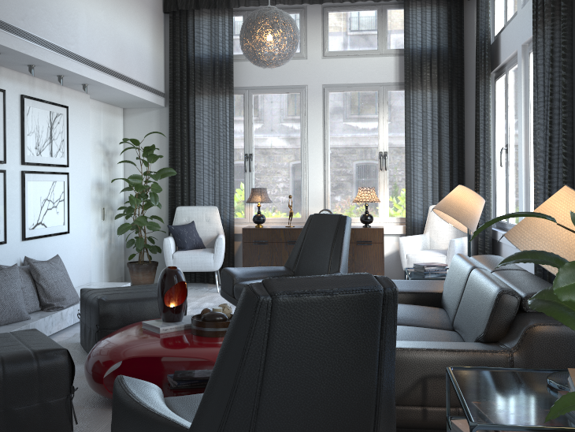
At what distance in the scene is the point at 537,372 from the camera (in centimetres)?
234

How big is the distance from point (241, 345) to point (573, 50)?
321 centimetres

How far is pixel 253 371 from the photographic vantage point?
1.58 meters

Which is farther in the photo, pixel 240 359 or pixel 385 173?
pixel 385 173

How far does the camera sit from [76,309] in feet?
17.1

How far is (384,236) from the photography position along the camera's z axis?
287 inches

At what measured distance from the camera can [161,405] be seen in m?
1.99

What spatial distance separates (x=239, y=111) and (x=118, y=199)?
62.9 inches

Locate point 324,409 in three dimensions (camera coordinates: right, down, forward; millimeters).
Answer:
(86, 454, 1663)

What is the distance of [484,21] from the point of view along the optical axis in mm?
6378

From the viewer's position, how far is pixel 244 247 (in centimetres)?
697

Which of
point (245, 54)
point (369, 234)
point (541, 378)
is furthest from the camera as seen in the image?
point (369, 234)

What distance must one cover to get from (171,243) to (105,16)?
220 cm

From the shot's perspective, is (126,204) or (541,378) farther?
(126,204)

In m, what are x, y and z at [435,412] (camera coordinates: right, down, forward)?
(0.53, 0.70, 2.55)

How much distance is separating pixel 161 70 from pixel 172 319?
4.34 m

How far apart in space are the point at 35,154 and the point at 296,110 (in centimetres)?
295

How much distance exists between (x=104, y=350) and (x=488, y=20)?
4615 millimetres

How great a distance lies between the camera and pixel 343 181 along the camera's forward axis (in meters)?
7.34

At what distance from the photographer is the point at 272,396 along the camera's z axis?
1.61 meters

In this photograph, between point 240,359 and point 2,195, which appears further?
point 2,195

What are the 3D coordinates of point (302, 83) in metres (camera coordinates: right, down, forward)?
(0.16, -1.40, 7.32)

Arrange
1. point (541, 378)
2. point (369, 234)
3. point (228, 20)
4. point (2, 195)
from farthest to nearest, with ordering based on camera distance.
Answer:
point (228, 20) > point (369, 234) > point (2, 195) > point (541, 378)
